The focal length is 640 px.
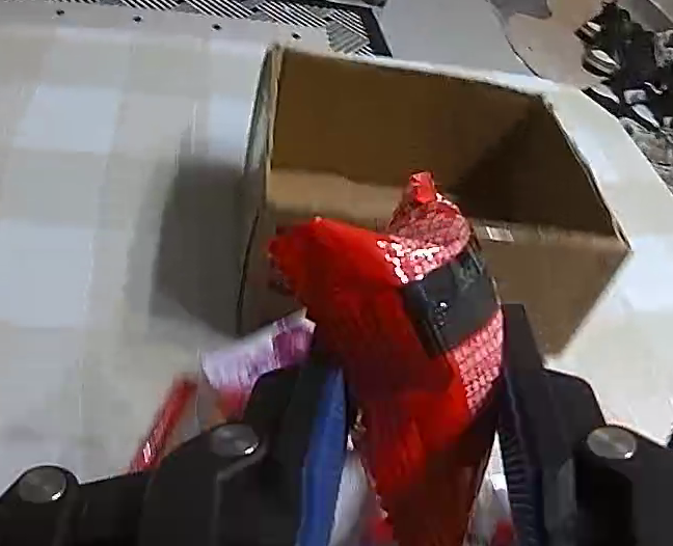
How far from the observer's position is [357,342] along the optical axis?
0.104 metres

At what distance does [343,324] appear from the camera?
104 millimetres

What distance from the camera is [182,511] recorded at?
0.070 meters

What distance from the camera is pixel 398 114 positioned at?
0.508 meters

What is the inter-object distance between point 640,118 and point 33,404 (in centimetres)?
206.6

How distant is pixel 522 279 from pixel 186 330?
0.217m

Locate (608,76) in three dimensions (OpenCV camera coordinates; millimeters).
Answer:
(990, -707, 2108)

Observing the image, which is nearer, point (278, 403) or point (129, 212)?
point (278, 403)

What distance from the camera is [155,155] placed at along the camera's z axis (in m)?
0.518

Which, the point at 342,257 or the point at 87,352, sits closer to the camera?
the point at 342,257

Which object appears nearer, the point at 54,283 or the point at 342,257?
the point at 342,257

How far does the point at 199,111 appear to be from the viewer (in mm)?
572

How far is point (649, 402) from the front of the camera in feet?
1.418

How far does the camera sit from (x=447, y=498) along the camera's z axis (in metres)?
0.106

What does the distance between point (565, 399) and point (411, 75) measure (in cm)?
43.4

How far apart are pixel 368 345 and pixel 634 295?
477 mm

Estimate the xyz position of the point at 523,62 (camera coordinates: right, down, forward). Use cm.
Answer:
(63.6, -71.5, 203.3)
